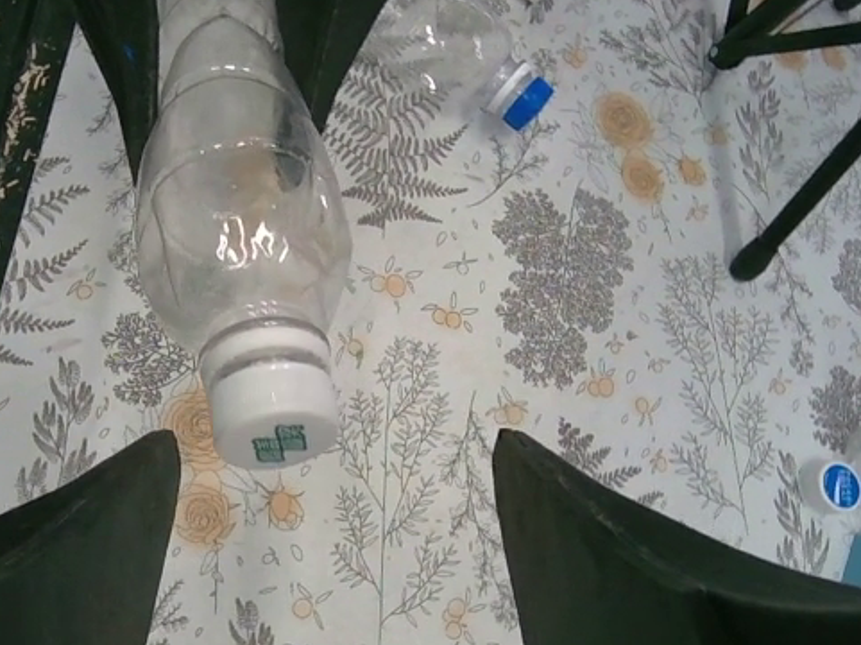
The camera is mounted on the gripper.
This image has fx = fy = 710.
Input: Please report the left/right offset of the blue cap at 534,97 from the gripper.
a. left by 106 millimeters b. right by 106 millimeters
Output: b.
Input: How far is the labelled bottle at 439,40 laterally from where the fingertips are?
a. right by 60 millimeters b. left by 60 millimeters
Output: a.
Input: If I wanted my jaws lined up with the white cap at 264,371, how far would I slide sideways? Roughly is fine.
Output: Left by 16 millimeters.
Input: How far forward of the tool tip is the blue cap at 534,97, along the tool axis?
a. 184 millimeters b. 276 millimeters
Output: b.
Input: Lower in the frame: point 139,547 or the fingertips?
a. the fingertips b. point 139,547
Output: b.
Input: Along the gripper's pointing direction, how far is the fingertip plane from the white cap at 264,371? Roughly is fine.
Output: 15 millimeters.
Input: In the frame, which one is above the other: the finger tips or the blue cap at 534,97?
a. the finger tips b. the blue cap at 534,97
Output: b.
